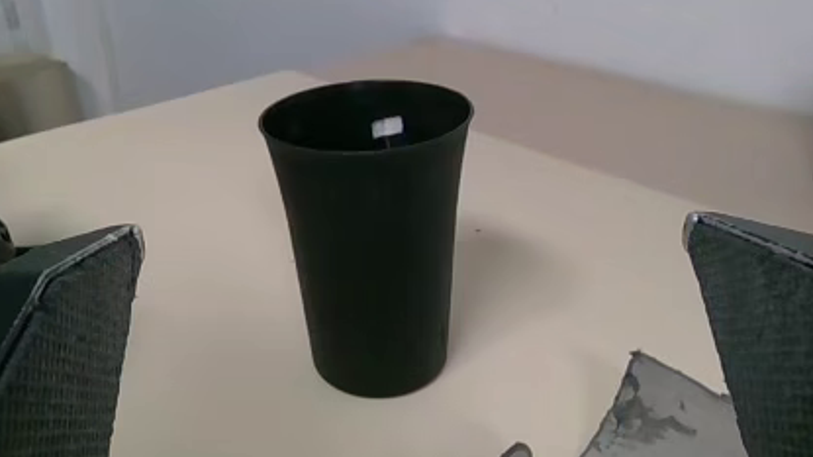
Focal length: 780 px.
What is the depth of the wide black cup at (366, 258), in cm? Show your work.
True size ≈ 13.3 cm
Edges: (366, 81), (366, 395)
Size in pixels = 395 - 81 = 314 px
Distance = focal length × true size / size in pixels = 780 × 13.3 / 314 = 33.0 cm
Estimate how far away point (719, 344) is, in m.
0.09
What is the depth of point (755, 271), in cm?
8.5
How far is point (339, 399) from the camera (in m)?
0.32
